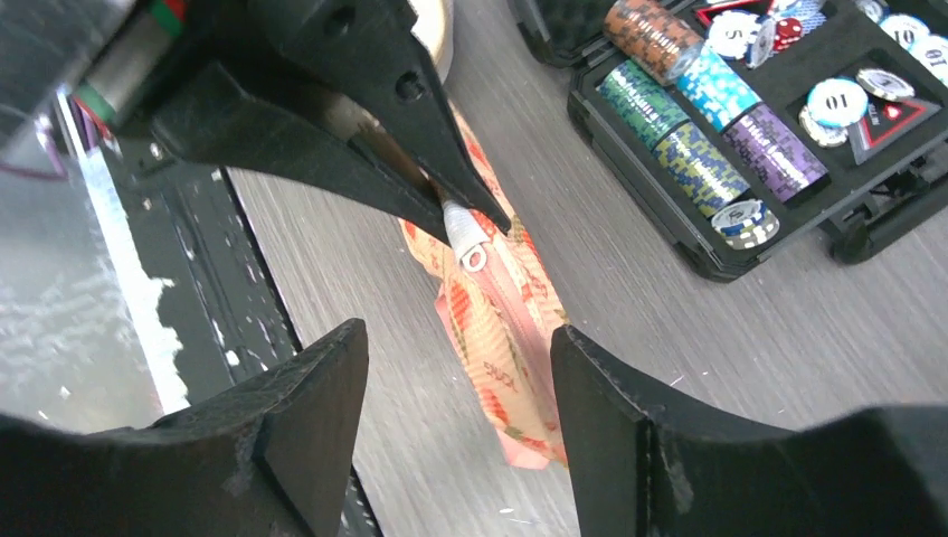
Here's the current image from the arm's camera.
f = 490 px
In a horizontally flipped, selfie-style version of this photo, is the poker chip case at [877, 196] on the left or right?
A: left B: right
A
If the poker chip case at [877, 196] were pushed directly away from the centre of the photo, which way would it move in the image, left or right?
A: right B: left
A
